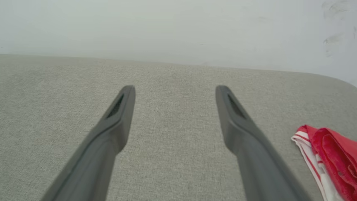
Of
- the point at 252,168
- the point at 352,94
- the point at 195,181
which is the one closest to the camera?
the point at 252,168

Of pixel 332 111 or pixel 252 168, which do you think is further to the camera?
pixel 332 111

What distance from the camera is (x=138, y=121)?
0.313 meters

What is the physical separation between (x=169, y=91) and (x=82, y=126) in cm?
15.7

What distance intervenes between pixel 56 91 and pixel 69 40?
1.243 ft

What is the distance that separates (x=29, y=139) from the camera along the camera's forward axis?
0.285 meters

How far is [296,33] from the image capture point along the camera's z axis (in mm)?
564

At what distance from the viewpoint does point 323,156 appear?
25.7 cm

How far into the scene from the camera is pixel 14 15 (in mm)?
631

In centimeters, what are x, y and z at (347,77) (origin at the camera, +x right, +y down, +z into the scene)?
(52.6, -7.1, 62.8)

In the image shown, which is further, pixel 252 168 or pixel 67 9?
pixel 67 9

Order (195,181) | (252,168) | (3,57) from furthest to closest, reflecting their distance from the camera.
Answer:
(3,57) > (195,181) > (252,168)

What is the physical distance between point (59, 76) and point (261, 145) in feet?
1.468

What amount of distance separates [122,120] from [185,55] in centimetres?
58.7

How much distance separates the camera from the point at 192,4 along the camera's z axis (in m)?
0.544

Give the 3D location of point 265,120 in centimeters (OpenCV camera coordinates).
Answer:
(13.6, 3.0, 32.6)

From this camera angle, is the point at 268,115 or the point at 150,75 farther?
the point at 150,75

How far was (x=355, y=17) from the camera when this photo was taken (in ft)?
1.691

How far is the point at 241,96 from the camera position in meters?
0.370

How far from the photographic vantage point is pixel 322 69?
0.622 meters

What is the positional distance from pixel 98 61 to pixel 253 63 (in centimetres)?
46.2

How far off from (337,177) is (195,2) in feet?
1.613

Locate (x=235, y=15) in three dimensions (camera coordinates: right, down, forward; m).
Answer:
(0.160, -0.239, 0.552)
